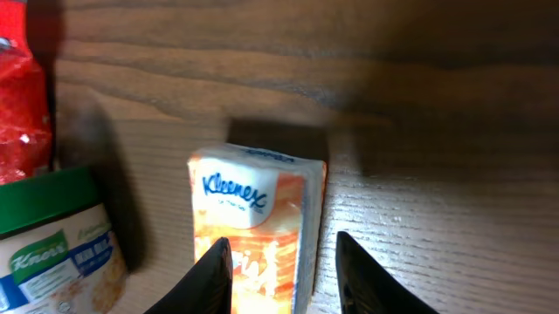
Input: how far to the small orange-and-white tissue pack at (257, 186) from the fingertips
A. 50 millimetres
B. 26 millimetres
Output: B.
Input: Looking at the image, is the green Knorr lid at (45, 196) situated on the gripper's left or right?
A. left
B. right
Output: A.
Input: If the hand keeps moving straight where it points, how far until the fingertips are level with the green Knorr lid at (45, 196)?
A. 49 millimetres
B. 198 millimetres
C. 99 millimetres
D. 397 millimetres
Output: A.
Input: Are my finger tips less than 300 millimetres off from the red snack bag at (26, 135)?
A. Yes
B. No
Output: A.
